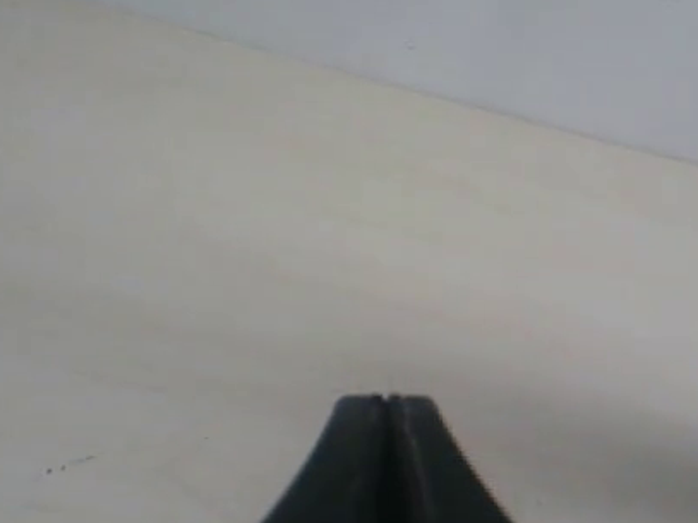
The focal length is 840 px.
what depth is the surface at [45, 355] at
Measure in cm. 36.8 centimeters from the camera.
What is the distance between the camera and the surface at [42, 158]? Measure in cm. It's about 48.5 centimeters away.
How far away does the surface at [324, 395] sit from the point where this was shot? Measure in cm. Maybe 38.0 centimeters.
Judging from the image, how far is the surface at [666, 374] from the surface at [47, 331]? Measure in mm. Estimated: 306 millimeters.
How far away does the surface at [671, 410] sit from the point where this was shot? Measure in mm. Roughly 418 millimeters.
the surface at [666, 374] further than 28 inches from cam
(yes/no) no
